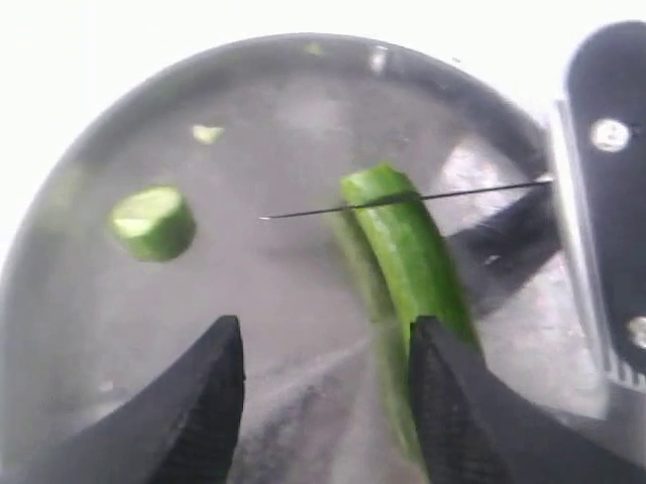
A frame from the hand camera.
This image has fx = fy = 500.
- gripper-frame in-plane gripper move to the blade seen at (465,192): 6.4 cm to the right, 0.4 cm up.
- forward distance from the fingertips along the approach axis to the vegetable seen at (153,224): 6.8 cm.
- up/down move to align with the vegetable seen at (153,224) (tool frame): 0.7 cm up.
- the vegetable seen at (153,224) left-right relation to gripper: Left.
